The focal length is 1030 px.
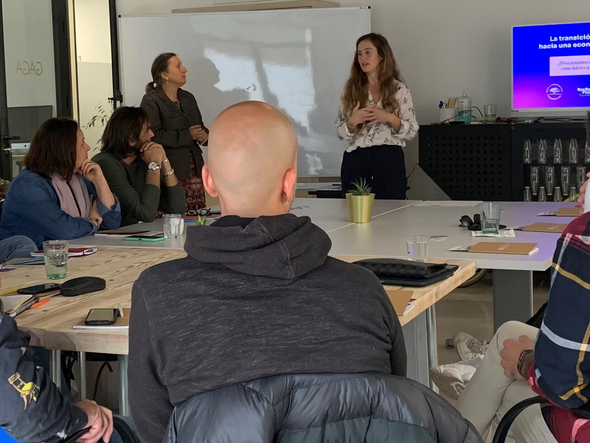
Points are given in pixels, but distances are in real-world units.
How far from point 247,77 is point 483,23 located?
1743 millimetres

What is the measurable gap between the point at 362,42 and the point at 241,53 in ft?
5.33

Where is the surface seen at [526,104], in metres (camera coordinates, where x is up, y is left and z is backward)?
(0.81, -1.58, -7.06)

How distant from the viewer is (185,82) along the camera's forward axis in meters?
7.21

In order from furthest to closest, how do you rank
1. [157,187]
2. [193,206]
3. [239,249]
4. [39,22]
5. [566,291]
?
[39,22]
[193,206]
[157,187]
[566,291]
[239,249]

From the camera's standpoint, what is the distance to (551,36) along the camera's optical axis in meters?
6.93

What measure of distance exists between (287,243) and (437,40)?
5.94m

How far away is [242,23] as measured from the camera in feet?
24.8

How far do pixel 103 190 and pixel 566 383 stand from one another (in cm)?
279

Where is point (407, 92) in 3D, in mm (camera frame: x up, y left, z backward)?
(785, -683, -6258)

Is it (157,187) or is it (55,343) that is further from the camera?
(157,187)

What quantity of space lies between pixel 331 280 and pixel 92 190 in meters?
2.98

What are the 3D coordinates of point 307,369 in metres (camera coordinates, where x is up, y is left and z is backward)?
(-0.23, -0.02, -1.62)

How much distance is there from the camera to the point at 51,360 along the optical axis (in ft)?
8.56

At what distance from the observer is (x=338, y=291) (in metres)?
1.71

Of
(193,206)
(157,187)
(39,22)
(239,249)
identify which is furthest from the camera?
(39,22)

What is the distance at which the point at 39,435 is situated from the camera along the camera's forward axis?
1.90m

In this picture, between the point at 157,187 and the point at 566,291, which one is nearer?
the point at 566,291

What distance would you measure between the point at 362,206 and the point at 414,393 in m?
2.75

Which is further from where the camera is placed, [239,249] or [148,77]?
[148,77]

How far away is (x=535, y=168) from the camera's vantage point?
6.76 meters

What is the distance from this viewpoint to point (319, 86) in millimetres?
7427

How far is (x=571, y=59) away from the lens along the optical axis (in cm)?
690
